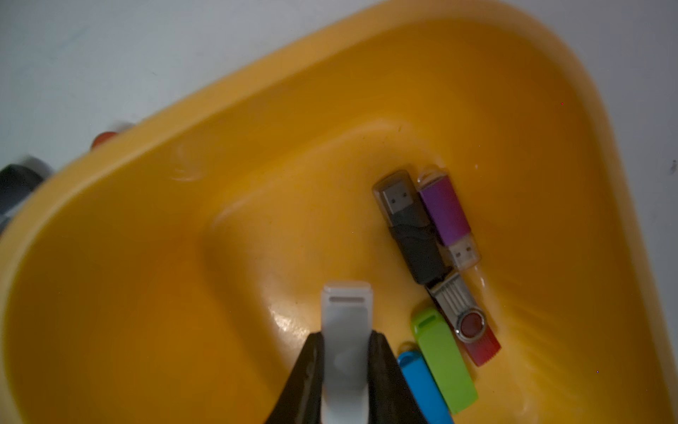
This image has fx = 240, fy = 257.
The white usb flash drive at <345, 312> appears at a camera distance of nine centimetres.
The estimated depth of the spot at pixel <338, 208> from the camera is twelve centimetres.
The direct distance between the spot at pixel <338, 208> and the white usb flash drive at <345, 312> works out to five centimetres.
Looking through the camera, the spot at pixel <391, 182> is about twelve centimetres away.
